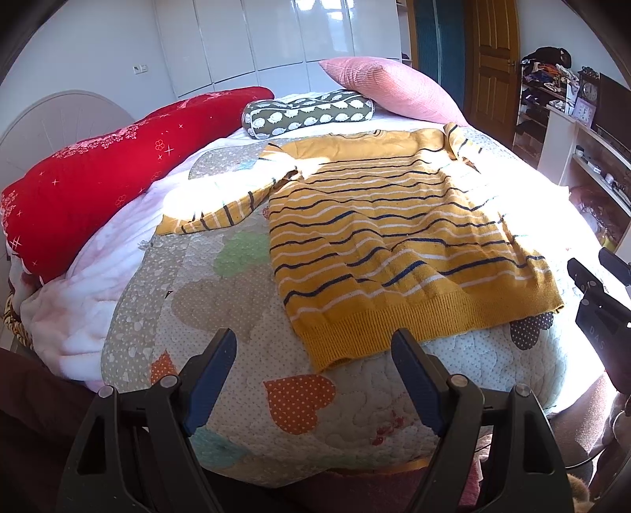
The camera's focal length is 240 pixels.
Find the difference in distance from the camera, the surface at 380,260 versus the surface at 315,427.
I'd say 8.0 centimetres.

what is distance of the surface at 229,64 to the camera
Somewhere near 149.5 centimetres.

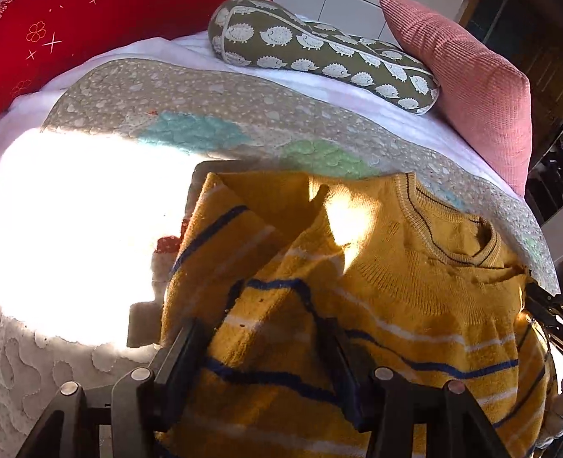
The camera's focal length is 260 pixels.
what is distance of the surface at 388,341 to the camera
Somewhere near 12.4 centimetres.

